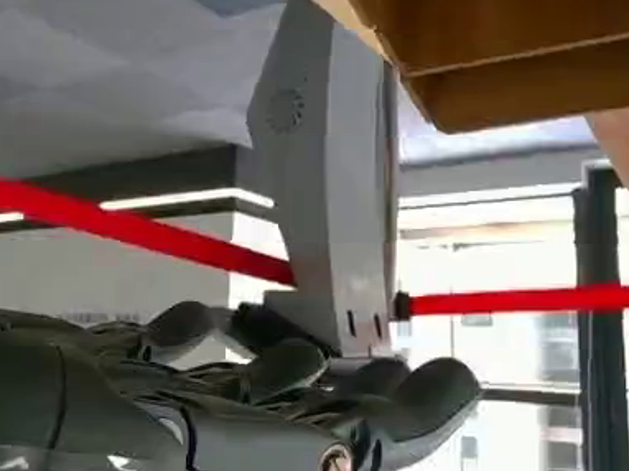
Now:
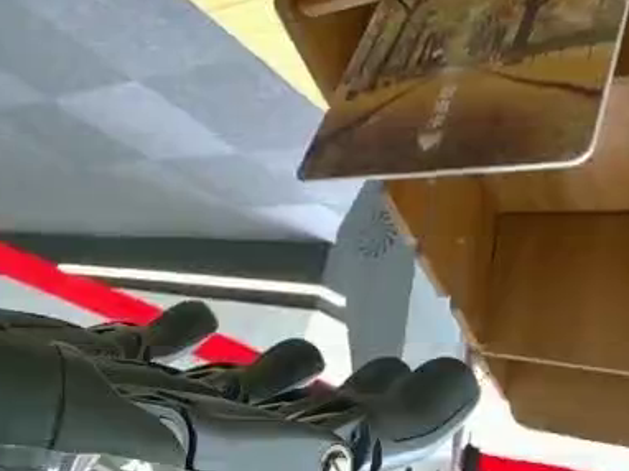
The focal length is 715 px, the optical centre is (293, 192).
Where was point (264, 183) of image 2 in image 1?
[164, 93]
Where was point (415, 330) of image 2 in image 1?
[337, 191]
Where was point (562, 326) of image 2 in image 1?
[462, 36]
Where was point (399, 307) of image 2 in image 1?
[318, 172]
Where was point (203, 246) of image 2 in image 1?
[113, 171]
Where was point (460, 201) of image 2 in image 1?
out of view
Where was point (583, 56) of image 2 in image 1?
out of view
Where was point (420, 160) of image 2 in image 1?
out of view
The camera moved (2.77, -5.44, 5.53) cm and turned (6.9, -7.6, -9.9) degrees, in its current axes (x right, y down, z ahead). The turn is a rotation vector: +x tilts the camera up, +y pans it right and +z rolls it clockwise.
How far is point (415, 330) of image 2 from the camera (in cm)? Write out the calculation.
Same point in image 1: (337, 191)
Lens distortion: small
With the camera's turn undone = (337, 191) rotated by (-6.9, 7.6, 9.9) degrees = (426, 294)
Disparity in y = 294 - 330 = -36 px
Pixels from centre = 294 - 192 = 102 px
Depth = (focal length * move down - pixels from centre * move ahead) / disparity = (715 * (-5.44) - 102 * 5.53) / (-36) = (-3889.6 - 564.06) / (-36) = -4453.66 / (-36) = 123.7 cm
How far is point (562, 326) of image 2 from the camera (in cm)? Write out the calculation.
Same point in image 1: (462, 36)
Lens distortion: small
With the camera's turn undone = (462, 36) rotated by (-6.9, 7.6, 9.9) degrees = (580, 160)
Disparity in y = 160 - 326 = -166 px
Pixels from centre = 160 - 192 = -32 px
Depth = (focal length * move down - pixels from centre * move ahead) / disparity = (715 * (-5.44) - (-32) * 5.53) / (-166) = (-3889.6 - (-176.96)) / (-166) = -3712.64 / (-166) = 22.4 cm
